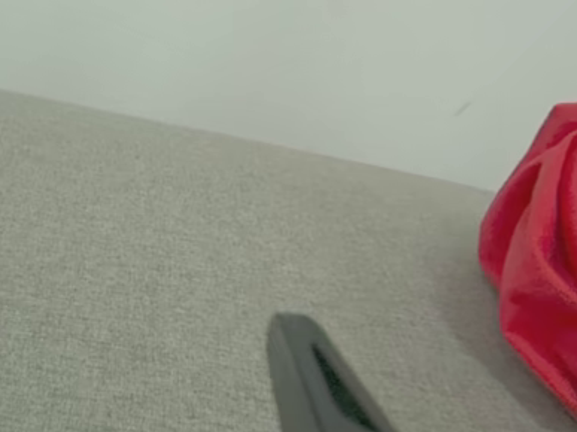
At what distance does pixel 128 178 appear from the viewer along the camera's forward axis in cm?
35.2

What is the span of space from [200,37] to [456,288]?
37.4 centimetres

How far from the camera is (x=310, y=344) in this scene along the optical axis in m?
0.10

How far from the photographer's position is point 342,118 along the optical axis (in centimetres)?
70.3

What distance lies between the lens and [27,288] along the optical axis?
0.26 metres

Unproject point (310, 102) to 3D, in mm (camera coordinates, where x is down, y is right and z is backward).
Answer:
(-102, 18, -688)

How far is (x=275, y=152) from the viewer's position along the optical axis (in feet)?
1.45

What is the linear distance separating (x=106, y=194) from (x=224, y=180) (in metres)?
0.07

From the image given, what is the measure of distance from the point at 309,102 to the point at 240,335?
44.3 centimetres

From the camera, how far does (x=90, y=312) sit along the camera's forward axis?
0.835 feet

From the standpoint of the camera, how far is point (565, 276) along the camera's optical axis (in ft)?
0.95

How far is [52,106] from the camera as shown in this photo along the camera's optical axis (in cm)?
41.9

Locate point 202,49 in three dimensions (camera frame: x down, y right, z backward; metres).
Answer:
(-0.145, -0.075, -0.646)

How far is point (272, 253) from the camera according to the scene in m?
0.33

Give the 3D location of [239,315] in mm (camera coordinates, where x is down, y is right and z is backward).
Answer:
(37, -19, -280)
